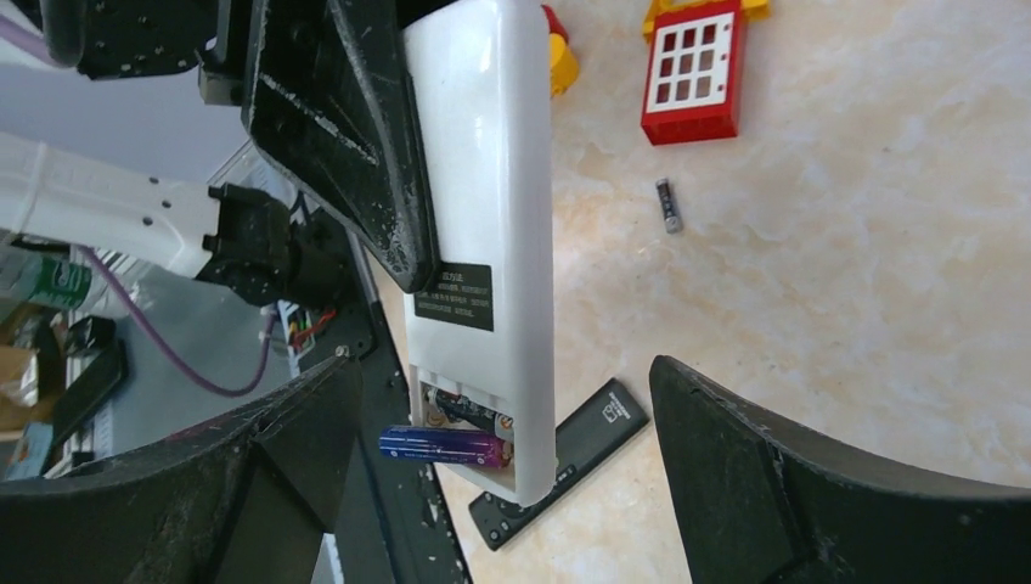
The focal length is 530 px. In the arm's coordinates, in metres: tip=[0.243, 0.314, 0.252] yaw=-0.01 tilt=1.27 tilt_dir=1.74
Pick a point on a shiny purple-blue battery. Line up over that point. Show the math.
Shiny purple-blue battery: at (444, 445)
Going straight down, the gripper lands at: (501, 368)
Gap right in the picture ≈ -0.020 m
Gap up in the picture ≈ -0.021 m
Picture right, in the arm's axes = (cos(yaw), sin(yaw)) = (cos(-0.01), sin(-0.01)) = (1.000, -0.010)
Picture up, in the arm's axes = (-sin(yaw), cos(yaw)) = (0.010, 1.000)
Move = gap right × picture right + gap up × picture up = -0.020 × (1.000, -0.010) + (-0.021) × (0.010, 1.000) = (-0.020, -0.021) m
Goal = tip + move = (0.243, 0.314) + (-0.020, -0.021) = (0.223, 0.293) m
Length of the move = √((-0.020)² + (-0.021)²) = 0.029 m
Lined up to begin with (within 0.02 m)? 0.029 ≥ 0.02, so no
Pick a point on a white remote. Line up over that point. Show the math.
White remote: at (488, 158)
Going straight down, the gripper lands at: (501, 368)
Gap right in the picture ≈ 0.017 m (measured in the arm's xy plane; from this camera angle, the point appears left of the landing spot)
Gap up in the picture ≈ 0.041 m
Picture right, in the arm's axes = (cos(yaw), sin(yaw)) = (cos(-0.01), sin(-0.01)) = (1.000, -0.010)
Picture up, in the arm's axes = (-sin(yaw), cos(yaw)) = (0.010, 1.000)
Move = gap right × picture right + gap up × picture up = 0.017 × (1.000, -0.010) + 0.041 × (0.010, 1.000) = (0.017, 0.041) m
Goal = tip + move = (0.243, 0.314) + (0.017, 0.041) = (0.260, 0.355) m
Length of the move = √(0.017² + 0.041²) = 0.044 m
Lined up to begin with (within 0.02 m)? 0.044 ≥ 0.02, so no
